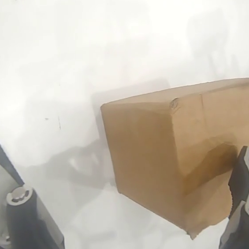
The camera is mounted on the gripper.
the spot at x=74, y=222 z distance from camera: 6 in.
the carton at pixel x=180, y=153 camera range: 4 in.
line length the carton at pixel x=180, y=153 to the spot at x=53, y=180: 4 in.
which nearer the spot at x=168, y=88 vs the spot at x=53, y=180: The spot at x=53, y=180.
the spot at x=161, y=66 depth: 8 in.
the spot at x=150, y=244 depth value: 8 in.
true distance the spot at x=150, y=244 to the spot at x=1, y=128: 7 in.
